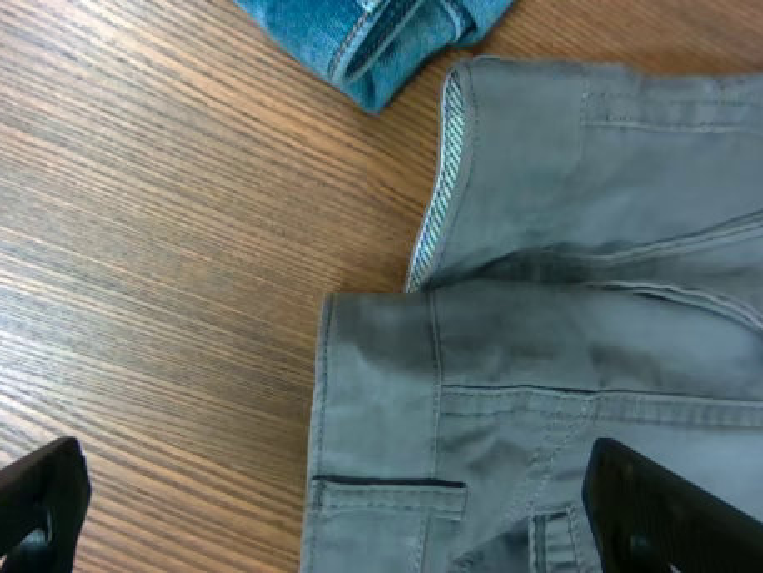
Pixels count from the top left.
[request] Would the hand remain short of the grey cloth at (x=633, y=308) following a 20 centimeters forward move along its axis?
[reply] Nope.
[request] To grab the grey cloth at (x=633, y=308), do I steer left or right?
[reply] Right.
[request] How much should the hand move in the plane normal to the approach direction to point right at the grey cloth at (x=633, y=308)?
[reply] 11.3 centimeters right and 3.1 centimeters down.
